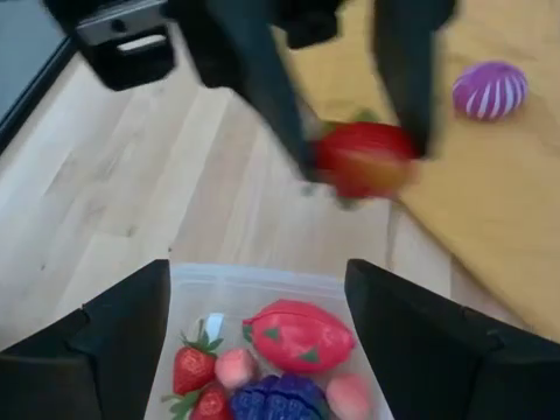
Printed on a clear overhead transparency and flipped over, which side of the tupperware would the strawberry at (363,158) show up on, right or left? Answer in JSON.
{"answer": "left"}

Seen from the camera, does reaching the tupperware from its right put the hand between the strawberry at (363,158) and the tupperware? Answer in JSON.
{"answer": "yes"}

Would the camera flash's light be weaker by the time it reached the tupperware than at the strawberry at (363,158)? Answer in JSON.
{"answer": "yes"}

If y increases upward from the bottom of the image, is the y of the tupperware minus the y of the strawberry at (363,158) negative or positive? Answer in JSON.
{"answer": "negative"}

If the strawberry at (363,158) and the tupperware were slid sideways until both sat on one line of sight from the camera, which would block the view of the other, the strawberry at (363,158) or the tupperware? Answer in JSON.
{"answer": "the strawberry"}

